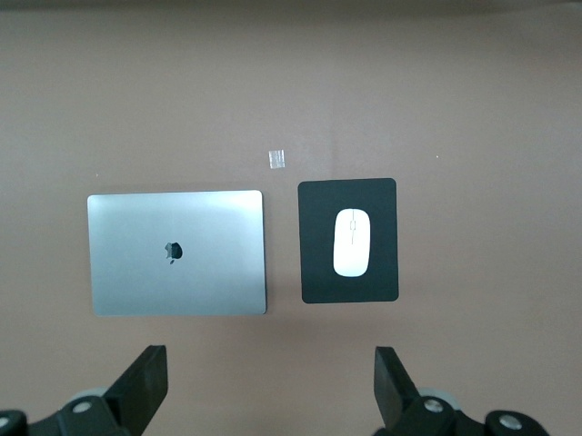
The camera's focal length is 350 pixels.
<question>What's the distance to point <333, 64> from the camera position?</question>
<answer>22.8 inches</answer>
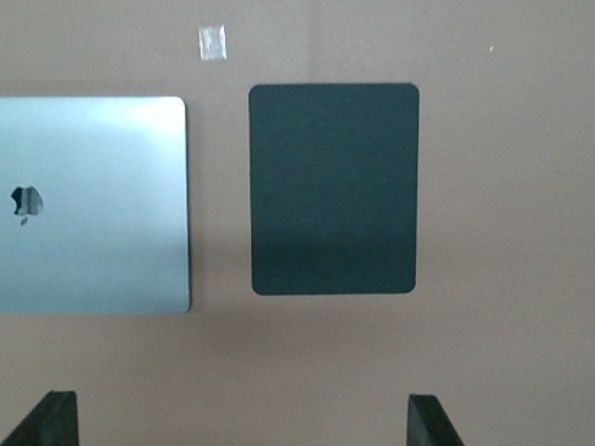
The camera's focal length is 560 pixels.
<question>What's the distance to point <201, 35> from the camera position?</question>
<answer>20.3 inches</answer>
